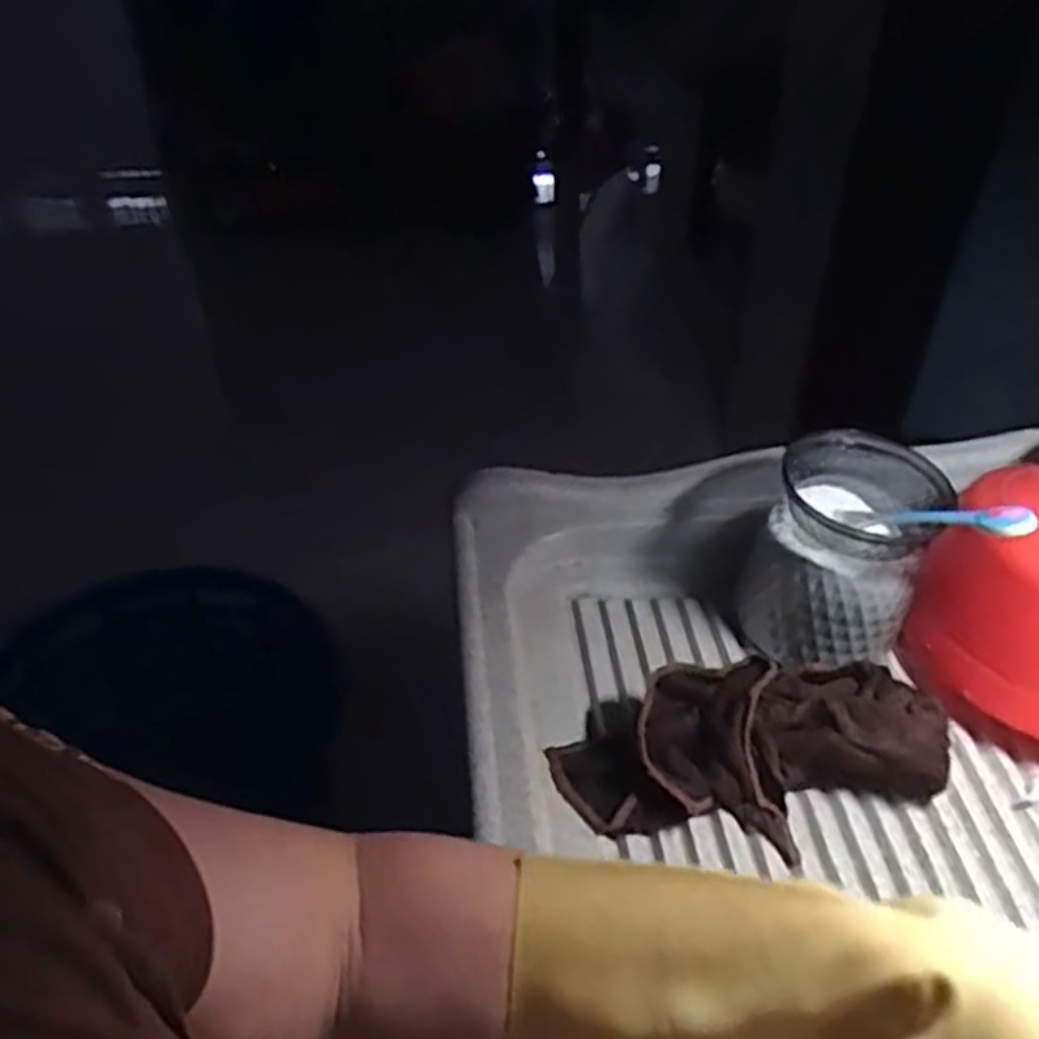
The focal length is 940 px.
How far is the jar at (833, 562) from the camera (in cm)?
58.5
